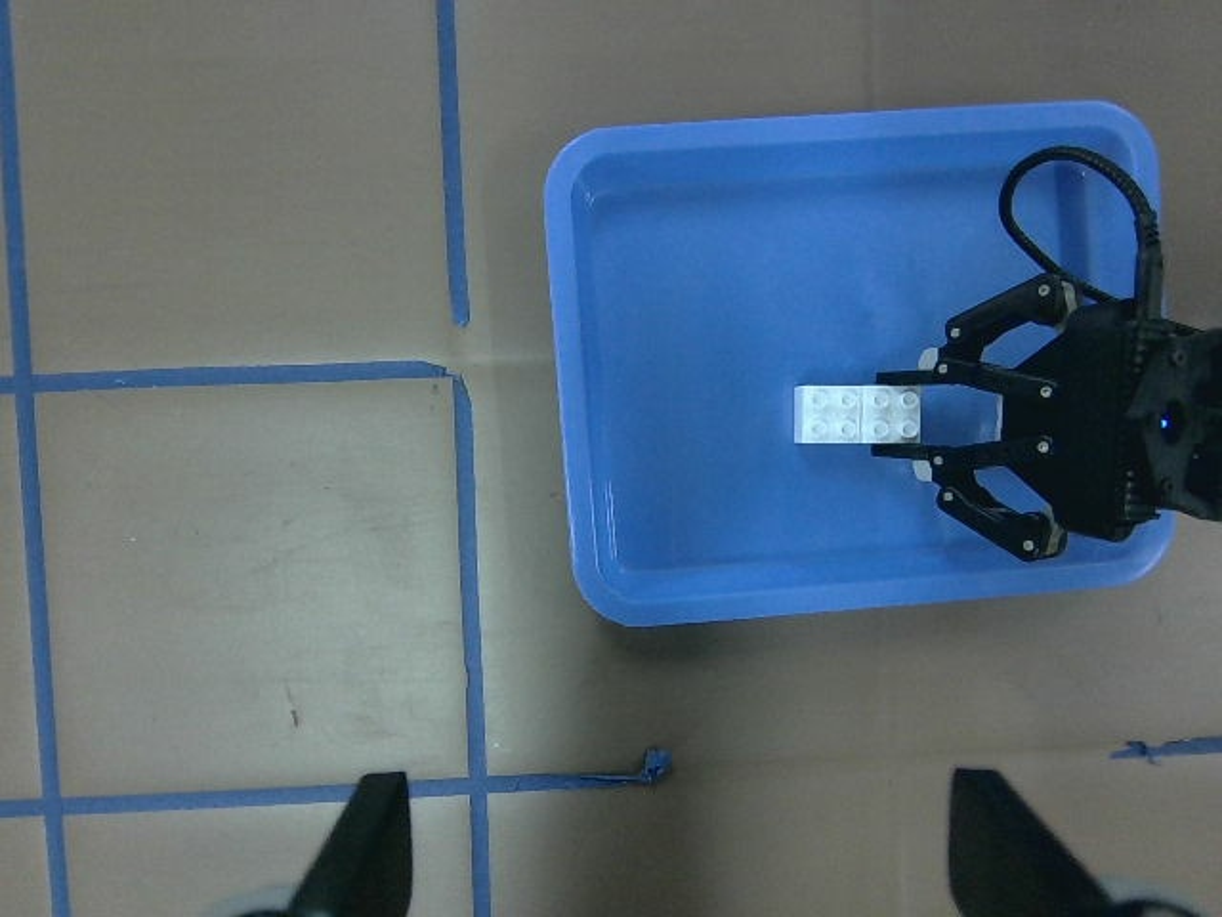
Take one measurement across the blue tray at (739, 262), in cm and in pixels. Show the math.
True size ≈ 26.4 cm
Opposite edges: (847, 115), (876, 604)
Size in the image = √((876 - 847)² + (604 - 115)²) = 490 px
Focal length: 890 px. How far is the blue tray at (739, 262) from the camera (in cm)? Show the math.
Distance from the camera = focal length · true size / size in the image = 890 · 26.4 / 490 = 48.0 cm
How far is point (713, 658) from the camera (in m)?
0.512
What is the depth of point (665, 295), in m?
0.501
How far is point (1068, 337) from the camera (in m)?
0.369
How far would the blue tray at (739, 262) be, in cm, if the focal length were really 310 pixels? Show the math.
Distance from the camera = focal length · true size / size in the image = 310 · 26.4 / 490 = 16.7 cm
